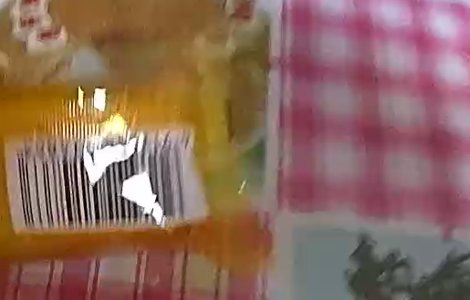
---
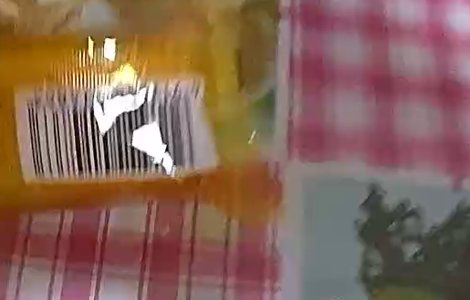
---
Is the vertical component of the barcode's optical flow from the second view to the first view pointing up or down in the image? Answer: down
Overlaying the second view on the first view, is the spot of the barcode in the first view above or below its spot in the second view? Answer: below
